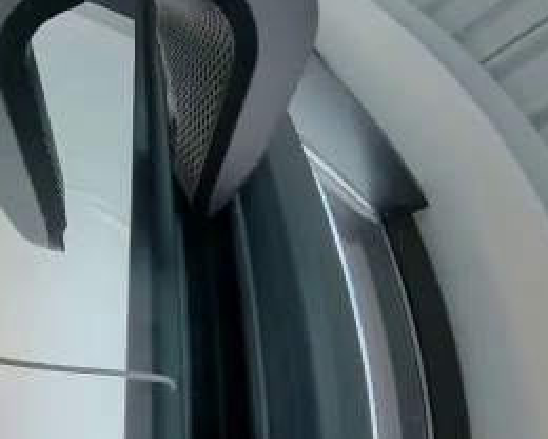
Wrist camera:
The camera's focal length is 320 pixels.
### Which is nearer to us in this shot, pixel (30, 290) or pixel (399, 264)?
Pixel (30, 290).

### Which is nearer to us in this shot, pixel (81, 334) or pixel (216, 161)?
Pixel (216, 161).

### Which is nearer to us in this shot, pixel (378, 193) or pixel (49, 313)?
Pixel (49, 313).

### If I'm looking through this camera, how far away is pixel (53, 342)?
0.12 metres.

### Can you estimate how far pixel (30, 290) is from pixel (81, 334)?
0.04 metres.

### Pixel (53, 342) to pixel (216, 161), how far?
0.11 metres.

### I need the actual distance from pixel (399, 264) to pixel (49, 313), not the on-screen one.
0.78 metres.

